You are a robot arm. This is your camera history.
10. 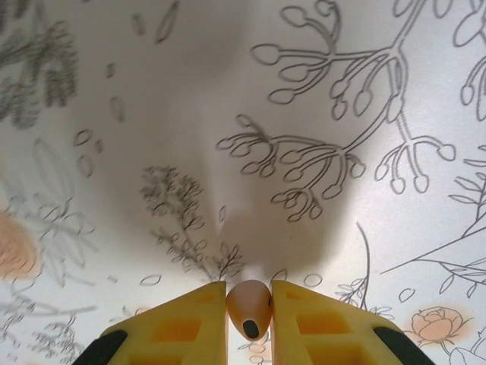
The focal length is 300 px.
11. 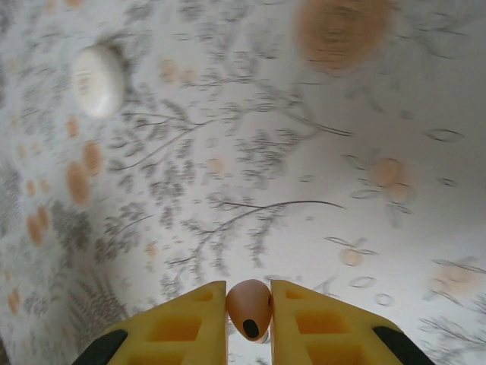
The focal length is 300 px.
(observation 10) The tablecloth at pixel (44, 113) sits 0.07m from the camera.
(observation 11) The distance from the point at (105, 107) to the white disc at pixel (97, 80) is 0.02m.
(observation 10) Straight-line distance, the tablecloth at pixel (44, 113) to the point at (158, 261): 0.06m.
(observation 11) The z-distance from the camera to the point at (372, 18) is 0.12m.
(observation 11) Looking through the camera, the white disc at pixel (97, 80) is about 0.20m away.
